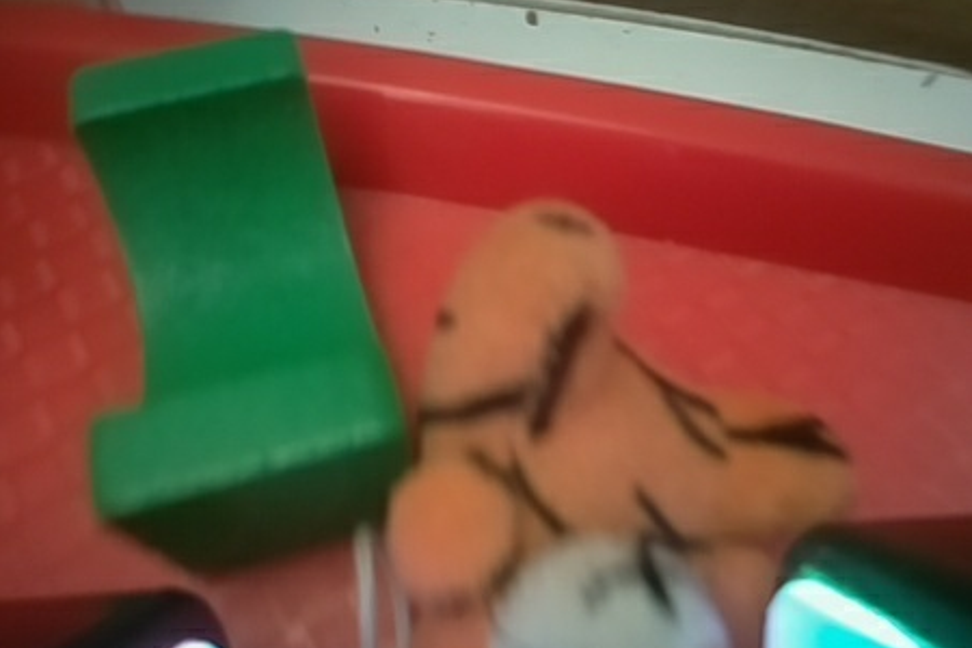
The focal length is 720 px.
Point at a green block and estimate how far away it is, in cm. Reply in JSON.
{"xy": [264, 443], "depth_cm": 7.2}
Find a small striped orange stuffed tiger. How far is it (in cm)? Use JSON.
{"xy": [590, 515], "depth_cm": 6.7}
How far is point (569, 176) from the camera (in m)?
0.111
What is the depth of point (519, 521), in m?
0.066
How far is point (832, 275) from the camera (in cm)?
11.7
